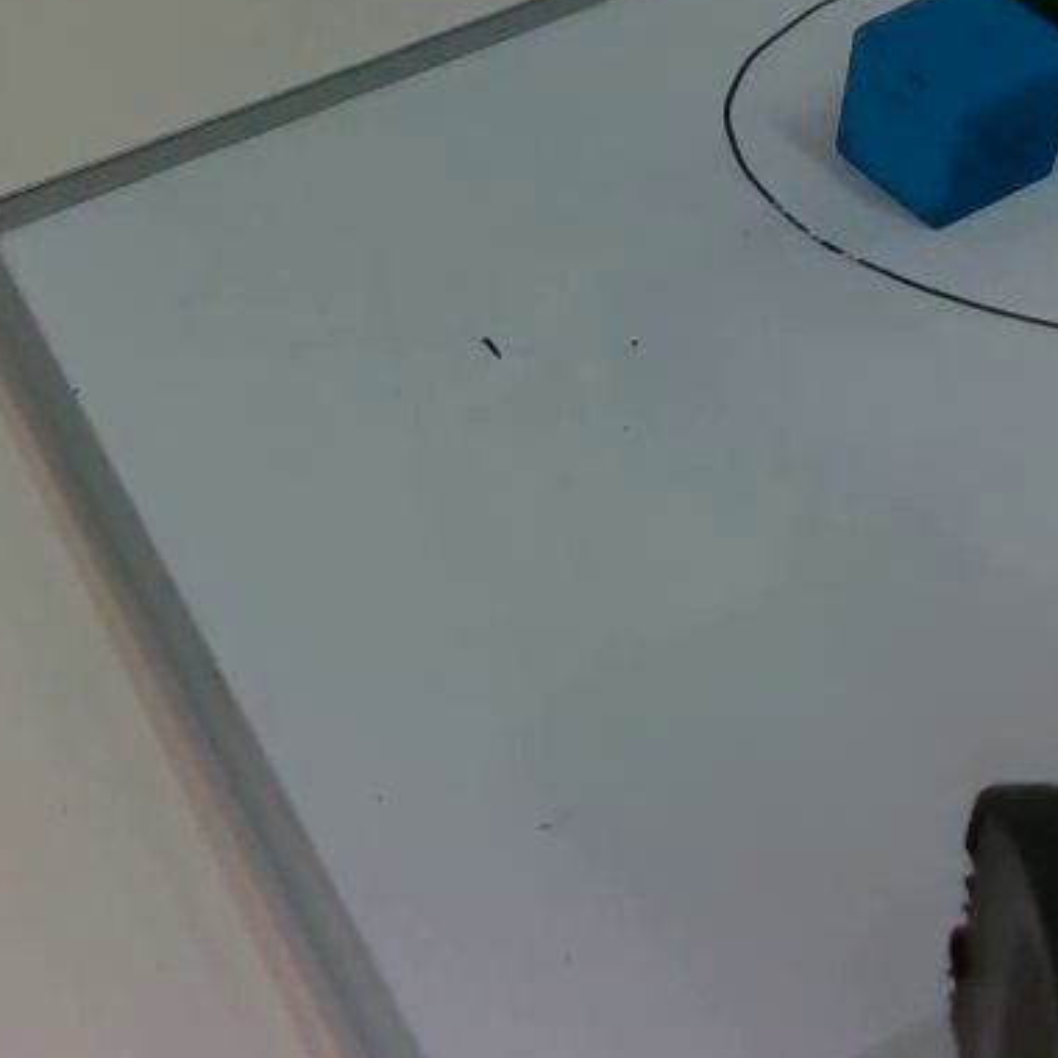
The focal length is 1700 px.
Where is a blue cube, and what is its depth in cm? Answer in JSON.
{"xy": [961, 82], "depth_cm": 51.3}
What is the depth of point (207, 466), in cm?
50.5
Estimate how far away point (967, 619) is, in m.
0.45
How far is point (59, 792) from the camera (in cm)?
43.7
